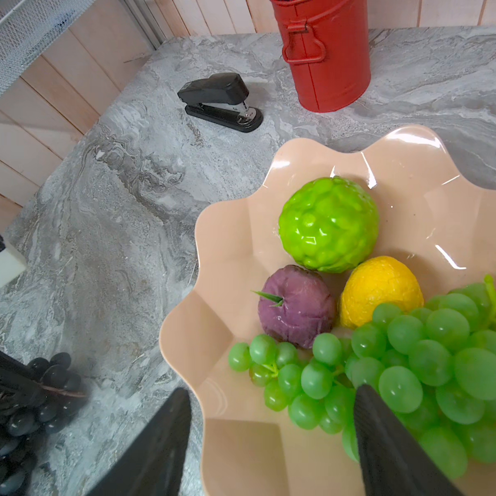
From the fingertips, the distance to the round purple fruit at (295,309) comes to 9 centimetres.
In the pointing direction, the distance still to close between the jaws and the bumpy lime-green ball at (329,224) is 10 centimetres.
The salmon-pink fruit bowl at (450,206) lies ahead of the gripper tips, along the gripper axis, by 12 centimetres.
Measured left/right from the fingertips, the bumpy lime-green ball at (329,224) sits 4 centimetres right.
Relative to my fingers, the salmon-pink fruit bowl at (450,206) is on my right.
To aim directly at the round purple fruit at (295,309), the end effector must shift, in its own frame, down.
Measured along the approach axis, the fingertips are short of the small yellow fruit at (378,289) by 8 centimetres.
